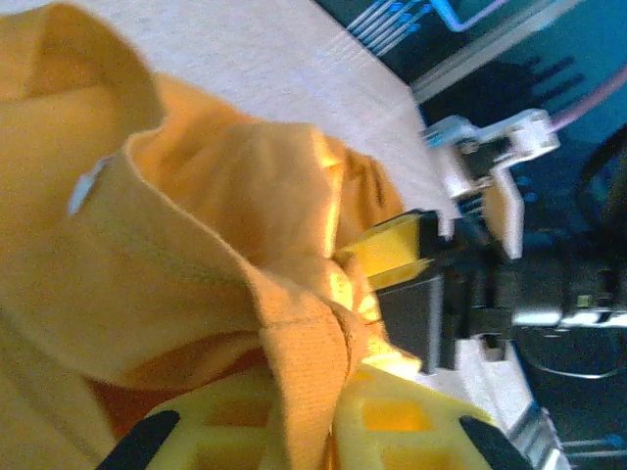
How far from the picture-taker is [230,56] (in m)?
0.37

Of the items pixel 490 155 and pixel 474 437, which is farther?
pixel 490 155

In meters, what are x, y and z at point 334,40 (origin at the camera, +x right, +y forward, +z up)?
(0.035, 0.623, 0.318)

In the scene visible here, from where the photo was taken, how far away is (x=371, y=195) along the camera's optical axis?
1.421 ft

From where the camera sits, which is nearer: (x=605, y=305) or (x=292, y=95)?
(x=605, y=305)

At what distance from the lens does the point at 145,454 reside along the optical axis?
0.174ft

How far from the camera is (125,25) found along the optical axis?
0.28 meters

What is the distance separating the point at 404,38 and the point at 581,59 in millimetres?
341

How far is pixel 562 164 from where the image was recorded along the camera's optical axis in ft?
2.40

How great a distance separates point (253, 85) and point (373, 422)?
0.37 m

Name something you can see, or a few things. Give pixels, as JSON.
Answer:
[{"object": "t-shirt", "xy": [196, 225]}]

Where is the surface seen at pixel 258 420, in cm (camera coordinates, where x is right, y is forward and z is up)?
(-1.0, 6.8, -3.3)

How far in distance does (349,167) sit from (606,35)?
0.65 metres

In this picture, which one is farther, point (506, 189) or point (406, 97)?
point (406, 97)

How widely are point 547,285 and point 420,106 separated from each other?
0.81 metres

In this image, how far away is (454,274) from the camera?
0.610 ft

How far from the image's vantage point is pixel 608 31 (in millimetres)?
706

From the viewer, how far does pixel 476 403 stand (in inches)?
19.13
